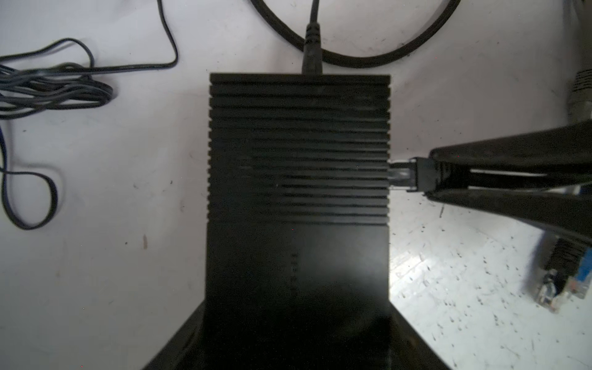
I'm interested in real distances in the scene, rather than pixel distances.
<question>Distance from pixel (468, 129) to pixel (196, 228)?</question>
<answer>~19.2 centimeters</answer>
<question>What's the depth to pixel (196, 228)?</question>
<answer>~12.8 centimeters</answer>
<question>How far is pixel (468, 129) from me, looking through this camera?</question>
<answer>~14.4 centimeters</answer>
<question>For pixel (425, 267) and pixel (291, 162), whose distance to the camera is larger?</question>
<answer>Pixel (425, 267)</answer>
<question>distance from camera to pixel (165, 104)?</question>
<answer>~13.5 centimeters</answer>
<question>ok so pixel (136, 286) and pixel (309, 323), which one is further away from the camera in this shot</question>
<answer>Pixel (136, 286)</answer>
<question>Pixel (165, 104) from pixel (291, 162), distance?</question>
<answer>~11.2 centimeters</answer>
